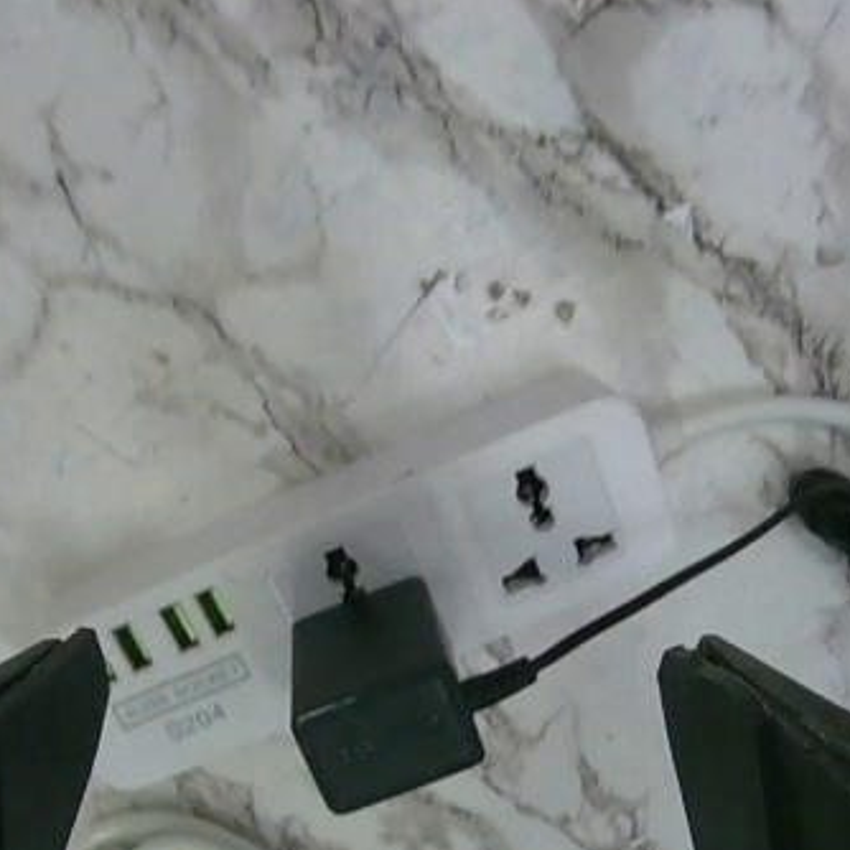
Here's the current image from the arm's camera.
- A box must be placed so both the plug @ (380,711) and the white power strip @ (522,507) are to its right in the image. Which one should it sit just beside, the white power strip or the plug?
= the plug
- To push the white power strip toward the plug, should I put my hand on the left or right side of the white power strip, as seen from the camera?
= right
